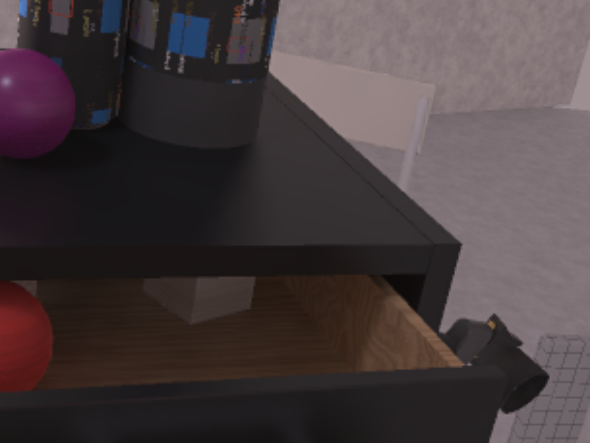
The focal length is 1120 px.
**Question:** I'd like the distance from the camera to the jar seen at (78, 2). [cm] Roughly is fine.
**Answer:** 62

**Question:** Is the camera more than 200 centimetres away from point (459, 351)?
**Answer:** No

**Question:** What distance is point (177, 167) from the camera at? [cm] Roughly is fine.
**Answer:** 63

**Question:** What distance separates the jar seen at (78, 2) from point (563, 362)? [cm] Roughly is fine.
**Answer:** 201

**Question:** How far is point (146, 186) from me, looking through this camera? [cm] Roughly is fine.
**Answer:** 60

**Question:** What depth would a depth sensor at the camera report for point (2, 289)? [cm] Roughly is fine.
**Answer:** 53

